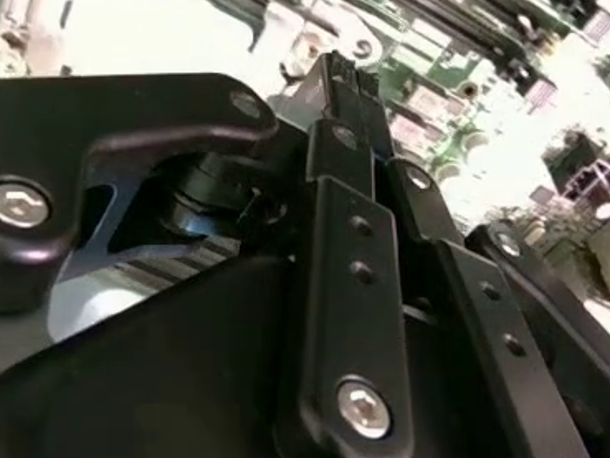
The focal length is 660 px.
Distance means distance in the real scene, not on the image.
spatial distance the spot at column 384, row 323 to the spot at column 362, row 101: 0.081 meters
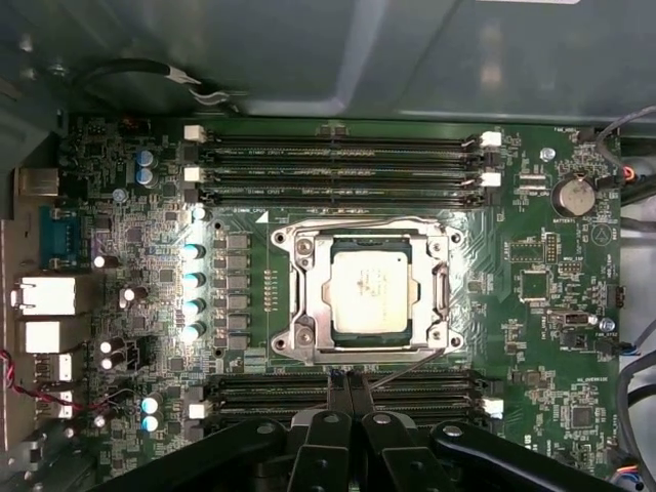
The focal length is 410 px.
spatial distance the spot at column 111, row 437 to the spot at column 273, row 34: 0.210 meters
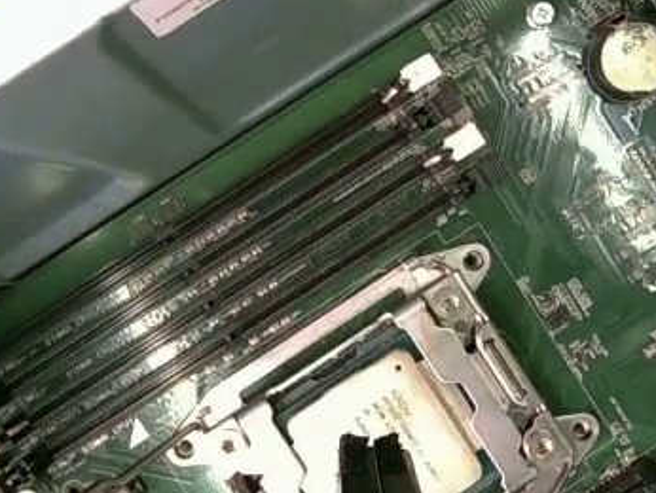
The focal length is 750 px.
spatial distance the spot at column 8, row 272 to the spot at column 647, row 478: 0.183 meters
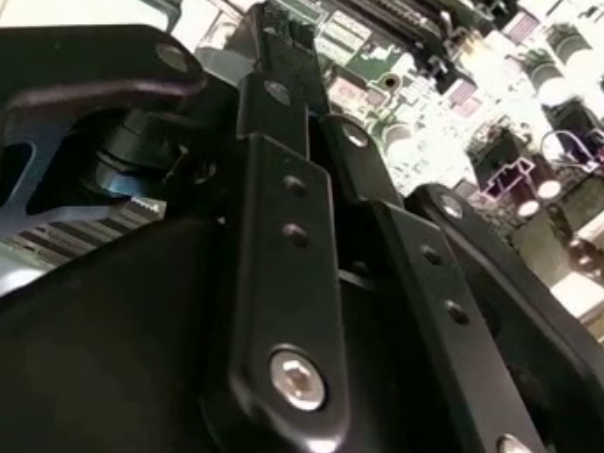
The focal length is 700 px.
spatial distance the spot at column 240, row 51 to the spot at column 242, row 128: 0.048 meters
